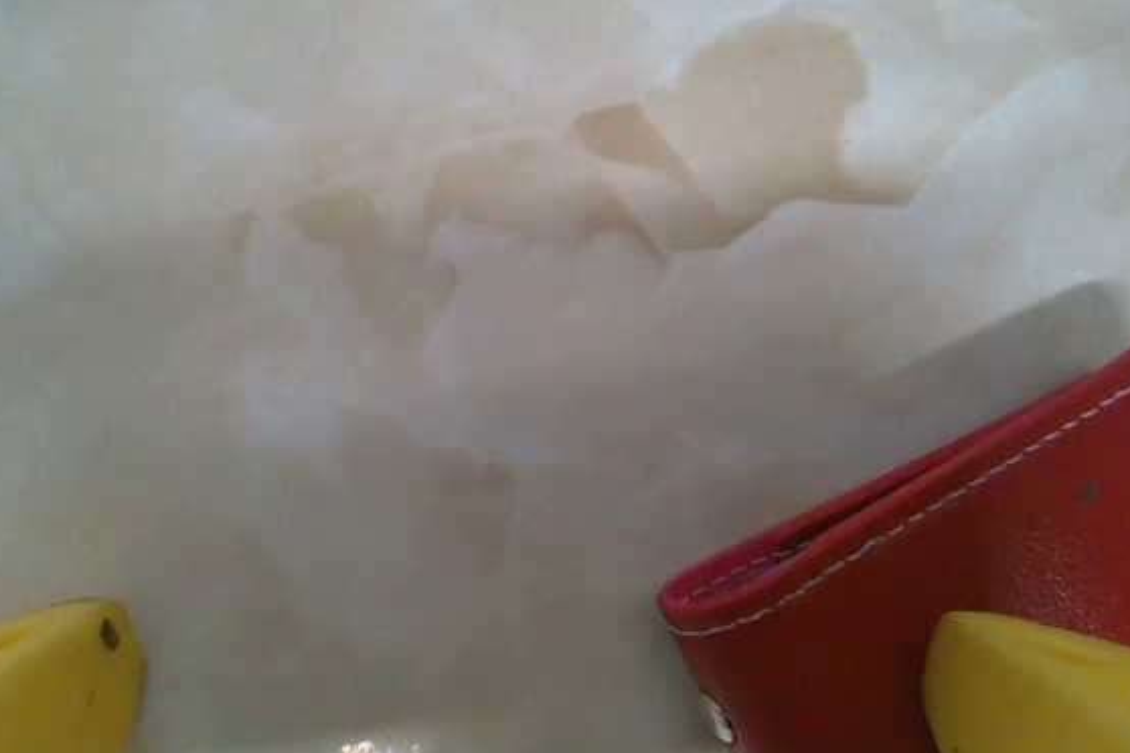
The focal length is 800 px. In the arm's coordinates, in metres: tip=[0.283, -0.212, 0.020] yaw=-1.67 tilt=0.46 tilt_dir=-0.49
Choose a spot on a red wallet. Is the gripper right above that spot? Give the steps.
Red wallet: at (1047, 517)
Spot straight below the gripper: (517, 622)
Gap right in the picture ≈ 0.062 m
Gap up in the picture ≈ 0.015 m
Picture right, in the arm's axes = (cos(yaw), sin(yaw)) = (cos(-1.67), sin(-1.67)) = (-0.099, -0.995)
Picture up, in the arm's axes = (-sin(yaw), cos(yaw)) = (0.995, -0.099)
Move = gap right · picture right + gap up · picture up = 0.062 · (-0.099, -0.995) + 0.015 · (0.995, -0.099) = (0.009, -0.063) m
Goal = tip + move = (0.283, -0.212) + (0.009, -0.063) = (0.292, -0.275) m
Length of the move = √(0.009² + (-0.063)²) = 0.064 m
Lined up (within 0.02 m)? 0.064 ≥ 0.02, so no
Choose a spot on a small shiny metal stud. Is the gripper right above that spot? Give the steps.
Small shiny metal stud: at (719, 719)
Spot straight below the gripper: (517, 622)
Gap right in the picture ≈ 0.023 m
Gap up in the picture ≈ -0.010 m
Picture right, in the arm's axes = (cos(yaw), sin(yaw)) = (cos(-1.67), sin(-1.67)) = (-0.099, -0.995)
Picture up, in the arm's axes = (-sin(yaw), cos(yaw)) = (0.995, -0.099)
Move = gap right · picture right + gap up · picture up = 0.023 · (-0.099, -0.995) + (-0.010) · (0.995, -0.099) = (-0.012, -0.022) m
Goal = tip + move = (0.283, -0.212) + (-0.012, -0.022) = (0.271, -0.234) m
Length of the move = √((-0.012)² + (-0.022)²) = 0.025 m
Lined up (within 0.02 m)? 0.025 ≥ 0.02, so no
